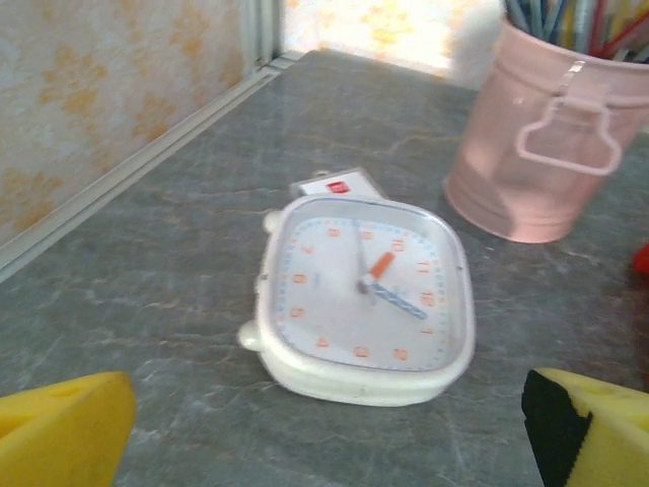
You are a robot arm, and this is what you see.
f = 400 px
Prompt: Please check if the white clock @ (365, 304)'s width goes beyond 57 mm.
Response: Yes

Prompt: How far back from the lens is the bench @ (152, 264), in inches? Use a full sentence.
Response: The distance between the lens and the bench @ (152, 264) is 8.8 in.

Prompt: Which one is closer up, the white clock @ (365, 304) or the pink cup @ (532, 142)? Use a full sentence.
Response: Of the white clock @ (365, 304) and the pink cup @ (532, 142), the one in front from the camera's view is the white clock.

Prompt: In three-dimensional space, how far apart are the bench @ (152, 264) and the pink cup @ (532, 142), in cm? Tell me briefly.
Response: Straight-line distance, the bench @ (152, 264) to the pink cup @ (532, 142): 21.9 cm.

